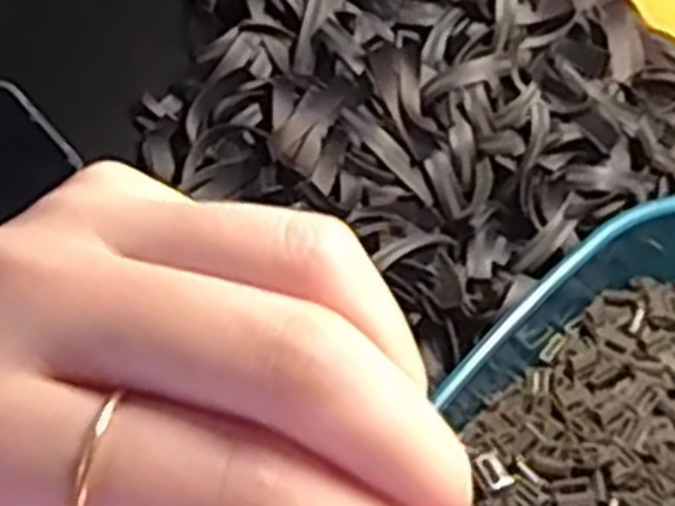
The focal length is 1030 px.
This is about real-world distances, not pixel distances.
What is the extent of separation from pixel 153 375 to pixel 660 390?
29.1 cm

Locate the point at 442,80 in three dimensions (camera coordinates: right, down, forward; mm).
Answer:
(42, -70, 424)

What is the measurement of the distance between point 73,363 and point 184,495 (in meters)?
0.023

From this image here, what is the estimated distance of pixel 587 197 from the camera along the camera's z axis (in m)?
0.427

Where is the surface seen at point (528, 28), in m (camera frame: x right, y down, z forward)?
(0.080, -0.097, 0.451)

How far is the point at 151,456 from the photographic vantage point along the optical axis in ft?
0.434

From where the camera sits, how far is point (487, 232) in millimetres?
431

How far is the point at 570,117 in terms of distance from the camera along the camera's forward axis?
43.8 cm

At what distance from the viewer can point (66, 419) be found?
0.133m

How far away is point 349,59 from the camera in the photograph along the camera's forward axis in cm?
43.0

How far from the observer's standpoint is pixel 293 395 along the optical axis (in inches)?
5.29

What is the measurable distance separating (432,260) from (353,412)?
29.3cm

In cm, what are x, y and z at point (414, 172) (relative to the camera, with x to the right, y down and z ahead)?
(3.0, -3.4, 42.9)

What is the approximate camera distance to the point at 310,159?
1.429 ft

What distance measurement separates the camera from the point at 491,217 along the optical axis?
438 millimetres

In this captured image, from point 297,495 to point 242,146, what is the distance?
1.061 feet

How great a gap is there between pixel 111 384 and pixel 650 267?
0.302 meters
